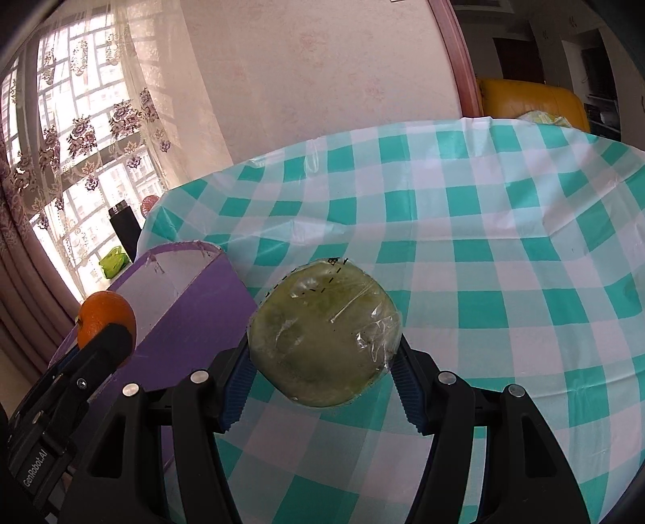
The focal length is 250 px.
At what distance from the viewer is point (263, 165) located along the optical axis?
0.562 m

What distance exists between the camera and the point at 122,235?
1.440ft

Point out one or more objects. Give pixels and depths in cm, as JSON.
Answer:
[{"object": "box", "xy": [190, 319], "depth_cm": 20.2}]

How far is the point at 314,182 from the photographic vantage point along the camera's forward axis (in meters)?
0.499

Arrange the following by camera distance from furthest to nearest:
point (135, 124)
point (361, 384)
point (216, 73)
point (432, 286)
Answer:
1. point (135, 124)
2. point (216, 73)
3. point (432, 286)
4. point (361, 384)

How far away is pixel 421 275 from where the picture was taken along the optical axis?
30.4cm

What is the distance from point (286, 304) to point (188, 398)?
0.172ft

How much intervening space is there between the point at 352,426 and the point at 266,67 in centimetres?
112.7

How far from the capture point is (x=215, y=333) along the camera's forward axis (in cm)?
23.0

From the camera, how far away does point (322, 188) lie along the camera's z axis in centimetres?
49.0

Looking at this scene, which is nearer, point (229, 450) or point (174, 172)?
point (229, 450)

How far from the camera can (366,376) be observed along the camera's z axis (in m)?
0.086

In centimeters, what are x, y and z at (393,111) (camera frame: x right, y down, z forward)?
(23.1, -52.4, 69.1)

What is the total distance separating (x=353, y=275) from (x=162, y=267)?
417 millimetres

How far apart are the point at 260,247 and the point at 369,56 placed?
2.377 feet

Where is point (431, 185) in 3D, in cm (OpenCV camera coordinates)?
(19.0, -14.6, 39.4)

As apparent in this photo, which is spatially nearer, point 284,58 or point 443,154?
point 443,154

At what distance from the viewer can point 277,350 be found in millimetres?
92
